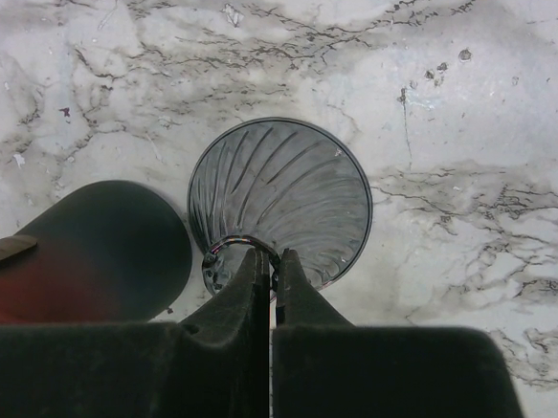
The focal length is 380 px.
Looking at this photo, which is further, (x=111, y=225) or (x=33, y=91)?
(x=33, y=91)

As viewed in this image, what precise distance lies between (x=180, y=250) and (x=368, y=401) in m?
0.21

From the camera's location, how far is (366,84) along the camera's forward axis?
0.20 metres

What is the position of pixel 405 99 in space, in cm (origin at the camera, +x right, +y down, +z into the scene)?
(6.7, -5.8, 19.6)

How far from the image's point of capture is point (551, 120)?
18.7 cm

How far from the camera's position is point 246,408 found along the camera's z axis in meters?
0.06

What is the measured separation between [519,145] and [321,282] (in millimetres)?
133

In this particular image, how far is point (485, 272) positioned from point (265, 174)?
0.14m

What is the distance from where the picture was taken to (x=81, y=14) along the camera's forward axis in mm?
209

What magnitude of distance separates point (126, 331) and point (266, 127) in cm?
18.4

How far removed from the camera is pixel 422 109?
196mm

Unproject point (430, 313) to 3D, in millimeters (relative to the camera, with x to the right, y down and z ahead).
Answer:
(93, 64, 226)

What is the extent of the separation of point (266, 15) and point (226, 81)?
4.0cm

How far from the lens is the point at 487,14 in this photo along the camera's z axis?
17.9cm

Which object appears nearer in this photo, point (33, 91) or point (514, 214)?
point (514, 214)

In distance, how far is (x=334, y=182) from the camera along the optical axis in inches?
8.32

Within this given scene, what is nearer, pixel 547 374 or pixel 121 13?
pixel 121 13

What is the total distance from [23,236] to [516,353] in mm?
277

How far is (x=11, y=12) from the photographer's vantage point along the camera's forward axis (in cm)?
21.4

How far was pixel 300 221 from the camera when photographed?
0.714 ft

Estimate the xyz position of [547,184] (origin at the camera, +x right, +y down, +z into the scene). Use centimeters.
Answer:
(14.5, -1.3, 19.6)
